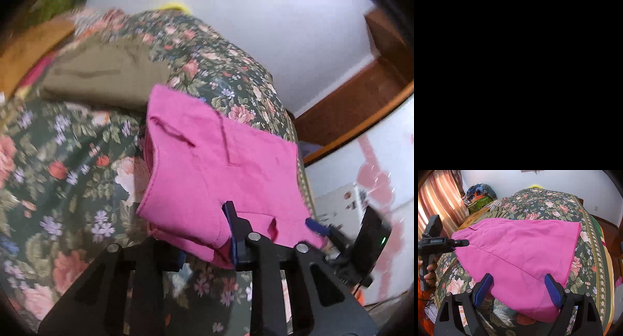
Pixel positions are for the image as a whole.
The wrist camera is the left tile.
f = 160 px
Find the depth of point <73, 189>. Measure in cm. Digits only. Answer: 12.3
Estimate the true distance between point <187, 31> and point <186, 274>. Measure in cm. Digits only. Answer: 63.4
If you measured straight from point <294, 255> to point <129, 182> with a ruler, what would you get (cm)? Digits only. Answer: 14.3
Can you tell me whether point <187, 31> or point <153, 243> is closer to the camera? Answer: point <153, 243>
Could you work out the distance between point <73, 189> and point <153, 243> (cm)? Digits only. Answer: 12.4
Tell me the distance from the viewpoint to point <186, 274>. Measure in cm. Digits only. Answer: 10.1
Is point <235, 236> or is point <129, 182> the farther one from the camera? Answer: point <129, 182>
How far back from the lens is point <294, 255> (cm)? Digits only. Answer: 6.4
